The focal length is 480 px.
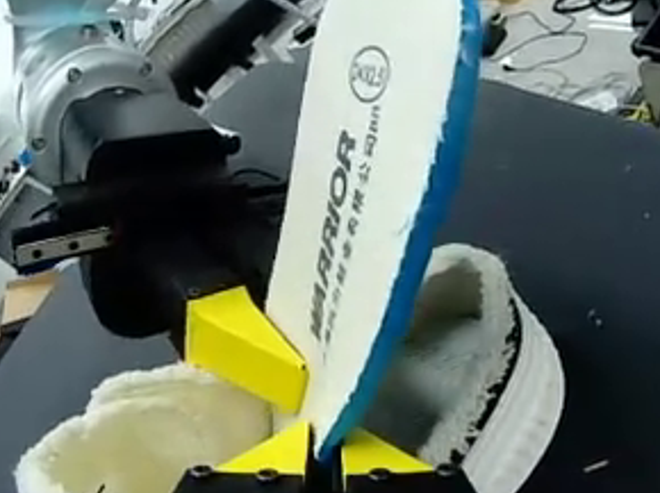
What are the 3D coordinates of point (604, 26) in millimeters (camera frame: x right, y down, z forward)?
(994, -805, 1408)

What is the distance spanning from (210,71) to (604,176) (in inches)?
46.91

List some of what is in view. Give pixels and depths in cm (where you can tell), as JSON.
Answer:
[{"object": "shoe", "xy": [479, 366]}, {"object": "insole", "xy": [381, 151], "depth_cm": 9.1}]

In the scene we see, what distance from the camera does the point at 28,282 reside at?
1.387 meters

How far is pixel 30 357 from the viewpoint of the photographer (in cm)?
51.9

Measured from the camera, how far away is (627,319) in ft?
0.486

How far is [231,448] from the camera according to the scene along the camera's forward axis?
130 millimetres

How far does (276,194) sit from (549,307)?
124mm

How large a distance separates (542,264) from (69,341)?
46.7 cm

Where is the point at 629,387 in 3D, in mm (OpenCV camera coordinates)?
(101, 47, 134)

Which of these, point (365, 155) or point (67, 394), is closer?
point (365, 155)

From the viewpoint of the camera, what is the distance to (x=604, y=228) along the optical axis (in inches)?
6.93

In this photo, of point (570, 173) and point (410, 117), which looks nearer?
point (410, 117)

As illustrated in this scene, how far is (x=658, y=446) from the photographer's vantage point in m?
0.116

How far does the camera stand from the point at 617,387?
0.449 ft

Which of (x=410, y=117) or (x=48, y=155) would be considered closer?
(x=410, y=117)

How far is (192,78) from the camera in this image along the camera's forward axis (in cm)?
118.6

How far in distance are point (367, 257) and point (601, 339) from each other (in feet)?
0.360
